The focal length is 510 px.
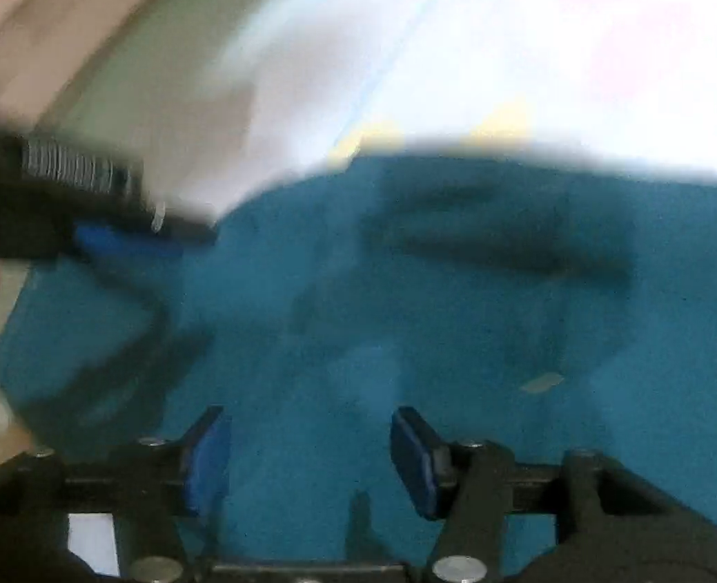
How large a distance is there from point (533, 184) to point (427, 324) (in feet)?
0.293

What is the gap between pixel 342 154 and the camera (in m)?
0.335

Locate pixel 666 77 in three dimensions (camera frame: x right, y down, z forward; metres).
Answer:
(0.181, -0.125, 0.242)

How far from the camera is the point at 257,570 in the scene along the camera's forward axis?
58 millimetres

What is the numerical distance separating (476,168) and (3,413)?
452mm

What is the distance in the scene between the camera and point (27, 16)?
528 mm

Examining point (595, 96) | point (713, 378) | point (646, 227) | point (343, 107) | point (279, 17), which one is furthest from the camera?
point (279, 17)

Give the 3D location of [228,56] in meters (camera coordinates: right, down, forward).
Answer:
(-0.141, -0.265, 0.523)

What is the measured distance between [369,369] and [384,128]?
6.88 inches

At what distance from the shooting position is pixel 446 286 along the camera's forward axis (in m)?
0.238

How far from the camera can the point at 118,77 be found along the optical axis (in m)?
0.672

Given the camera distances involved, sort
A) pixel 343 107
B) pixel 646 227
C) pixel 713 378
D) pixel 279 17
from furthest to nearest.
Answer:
1. pixel 279 17
2. pixel 343 107
3. pixel 646 227
4. pixel 713 378

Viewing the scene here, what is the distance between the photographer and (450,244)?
24.8cm

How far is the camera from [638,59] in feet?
0.848

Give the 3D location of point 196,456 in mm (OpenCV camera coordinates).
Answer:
(-33, 33, 97)

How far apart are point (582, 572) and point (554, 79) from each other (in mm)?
297

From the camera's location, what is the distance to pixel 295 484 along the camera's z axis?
21.7 centimetres

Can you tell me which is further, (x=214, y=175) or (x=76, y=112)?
(x=76, y=112)

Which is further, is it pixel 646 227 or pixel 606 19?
pixel 606 19

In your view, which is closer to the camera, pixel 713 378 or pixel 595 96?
pixel 713 378

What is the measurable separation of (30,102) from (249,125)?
40.1 centimetres

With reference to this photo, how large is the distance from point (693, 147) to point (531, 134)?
3.68 inches

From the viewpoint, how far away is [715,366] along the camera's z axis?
0.533 ft
